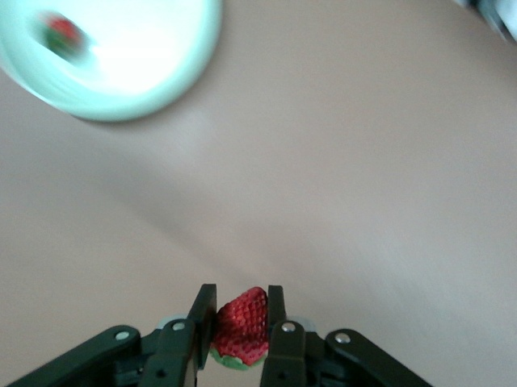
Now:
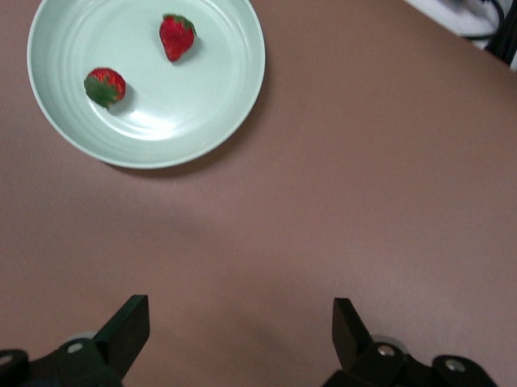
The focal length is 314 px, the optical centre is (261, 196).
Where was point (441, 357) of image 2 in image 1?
on the gripper
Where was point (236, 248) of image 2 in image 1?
[182, 191]
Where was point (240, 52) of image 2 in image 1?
out of view
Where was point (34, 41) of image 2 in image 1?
out of view
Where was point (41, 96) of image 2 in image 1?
out of view
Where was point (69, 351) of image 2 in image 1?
on the gripper
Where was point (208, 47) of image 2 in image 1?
out of view
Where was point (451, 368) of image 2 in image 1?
on the gripper
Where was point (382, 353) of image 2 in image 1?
on the gripper
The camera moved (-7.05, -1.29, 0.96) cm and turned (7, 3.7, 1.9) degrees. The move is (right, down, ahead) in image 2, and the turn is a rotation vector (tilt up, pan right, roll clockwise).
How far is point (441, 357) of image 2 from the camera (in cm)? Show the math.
Match in image 1: it moves with the camera, so can't triangulate
Depth by eye ≈ 10.1 cm
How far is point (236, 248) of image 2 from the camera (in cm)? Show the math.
Match in image 1: (182, 191)
Lens distortion: small
Corrected for the turn = (182, 191) rotated by (-7, -3.7, -1.9) degrees = (160, 233)
Disparity in x = 160 − 236 = -76 px
Pixels from centre = 160 − 261 = -101 px
Depth = (focal length × move right − pixels from centre × move ahead) ÷ disparity = (314 × (-7.05) − (-101) × 0.96) ÷ (-76) = (-2213.7 − (-96.96)) ÷ (-76) = -2116.74 ÷ (-76) = 27.9 cm
